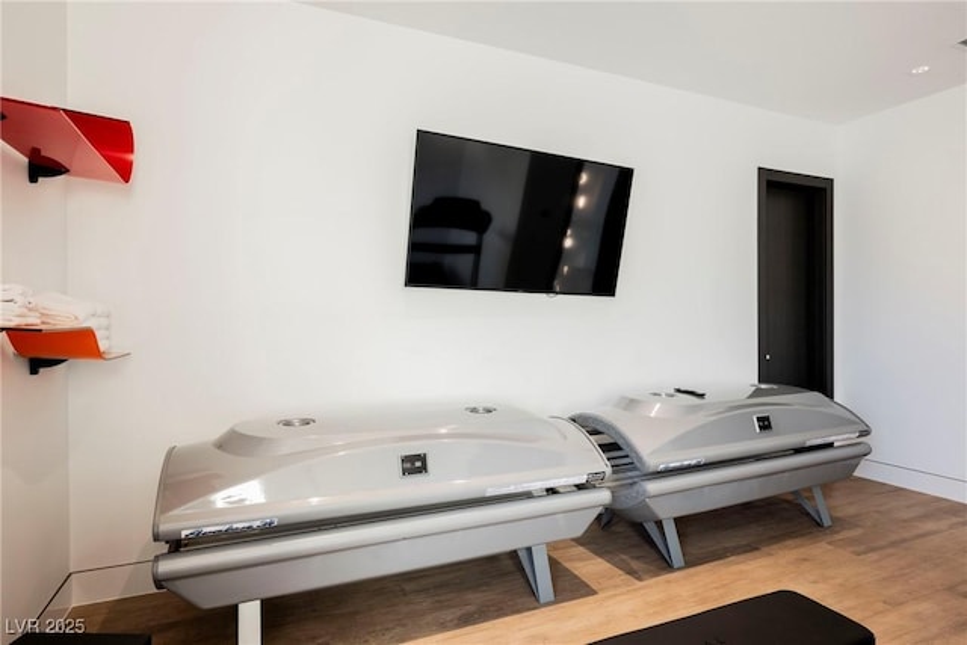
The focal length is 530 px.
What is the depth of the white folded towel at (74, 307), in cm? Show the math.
Edge pixels: (32, 307), (108, 309)
True size ≈ 23.6 cm
Size in the image = √((108 − 32)² + (309 − 307)²) = 76 px
Distance from the camera = focal length × true size / size in the image = 530 × 23.6 / 76 = 164.6 cm
